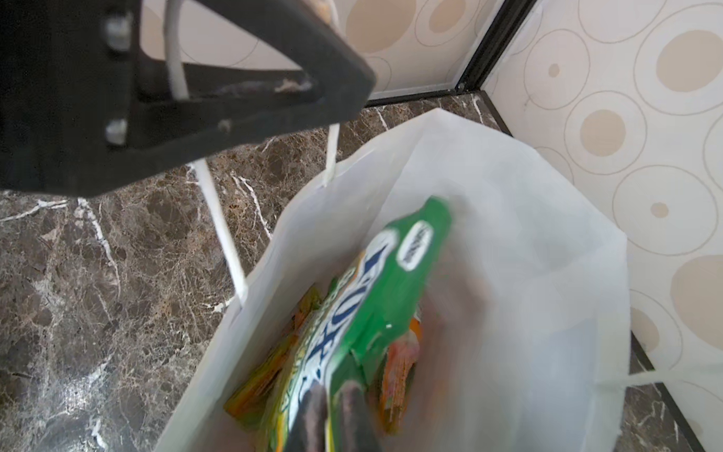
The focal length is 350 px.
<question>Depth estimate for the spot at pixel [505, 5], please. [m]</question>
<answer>It's about 0.538 m away.</answer>
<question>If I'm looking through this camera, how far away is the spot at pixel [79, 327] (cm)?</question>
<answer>I'd estimate 33.5 cm.</answer>
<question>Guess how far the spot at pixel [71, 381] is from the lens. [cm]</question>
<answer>That's 31.7 cm.</answer>
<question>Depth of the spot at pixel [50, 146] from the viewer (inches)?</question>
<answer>It's roughly 2.5 in from the lens.</answer>
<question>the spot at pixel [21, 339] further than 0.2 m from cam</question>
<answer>Yes</answer>
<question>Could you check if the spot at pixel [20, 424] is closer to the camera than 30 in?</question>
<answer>Yes</answer>
